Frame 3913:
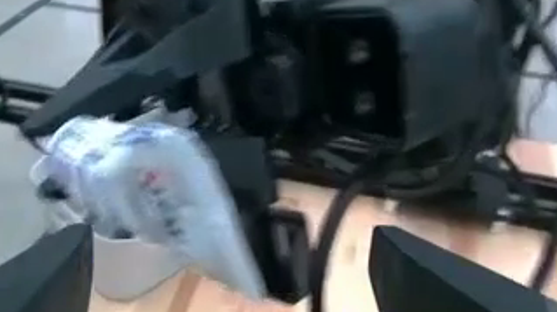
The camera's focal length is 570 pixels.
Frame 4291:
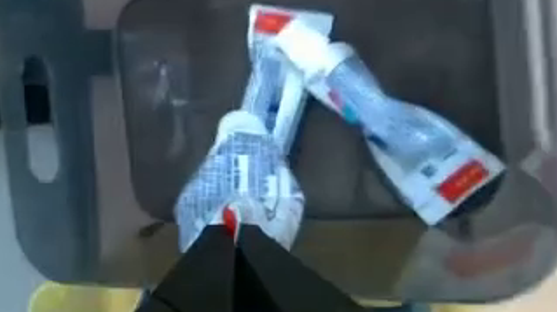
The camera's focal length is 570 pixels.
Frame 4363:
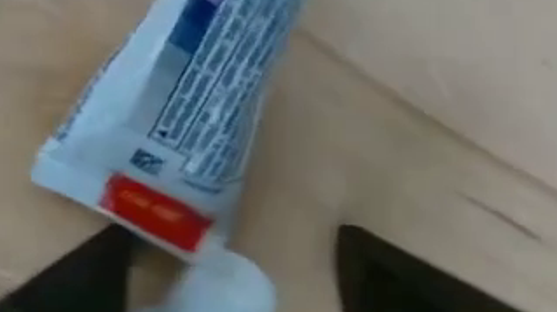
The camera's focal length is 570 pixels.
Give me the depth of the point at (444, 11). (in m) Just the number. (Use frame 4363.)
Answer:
0.104
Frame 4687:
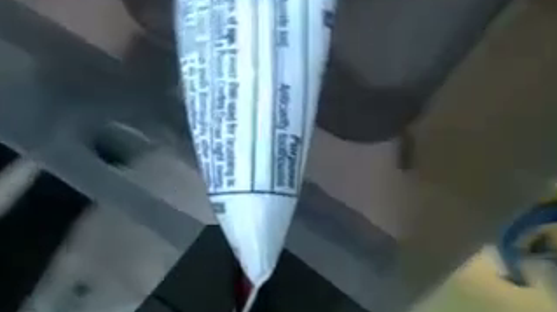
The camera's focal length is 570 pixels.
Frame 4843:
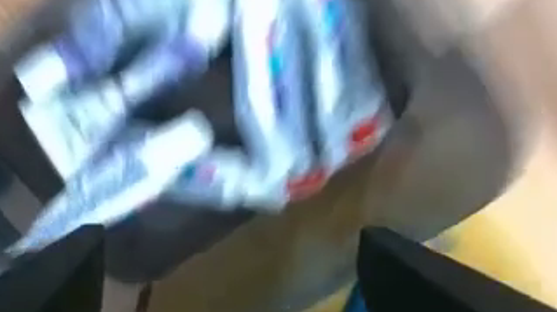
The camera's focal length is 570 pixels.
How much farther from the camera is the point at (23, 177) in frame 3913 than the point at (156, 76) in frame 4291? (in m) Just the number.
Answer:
1.657
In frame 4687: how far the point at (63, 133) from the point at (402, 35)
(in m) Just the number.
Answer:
0.116
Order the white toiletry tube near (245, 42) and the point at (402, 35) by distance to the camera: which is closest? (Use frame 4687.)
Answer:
white toiletry tube near (245, 42)
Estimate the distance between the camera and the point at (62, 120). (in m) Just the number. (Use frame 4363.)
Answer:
0.099
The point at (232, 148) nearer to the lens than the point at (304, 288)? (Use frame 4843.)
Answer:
nope
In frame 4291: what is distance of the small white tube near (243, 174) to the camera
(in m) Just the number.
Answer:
0.144
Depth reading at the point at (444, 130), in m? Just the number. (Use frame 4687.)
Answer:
0.191
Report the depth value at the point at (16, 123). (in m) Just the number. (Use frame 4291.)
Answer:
0.228
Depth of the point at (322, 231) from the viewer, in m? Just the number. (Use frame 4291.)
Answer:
0.266
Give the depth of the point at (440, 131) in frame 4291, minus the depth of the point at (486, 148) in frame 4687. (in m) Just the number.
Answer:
0.086
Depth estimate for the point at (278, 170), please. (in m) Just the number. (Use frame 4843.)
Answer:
0.239
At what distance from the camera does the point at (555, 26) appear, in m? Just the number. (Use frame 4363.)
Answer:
0.108
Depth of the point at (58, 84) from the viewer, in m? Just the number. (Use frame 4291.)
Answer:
0.258
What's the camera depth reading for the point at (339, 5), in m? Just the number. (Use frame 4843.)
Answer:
0.224
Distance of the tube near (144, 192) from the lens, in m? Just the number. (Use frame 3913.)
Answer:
0.123
